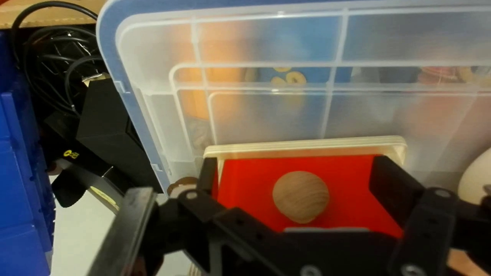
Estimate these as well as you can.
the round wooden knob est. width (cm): 3.6
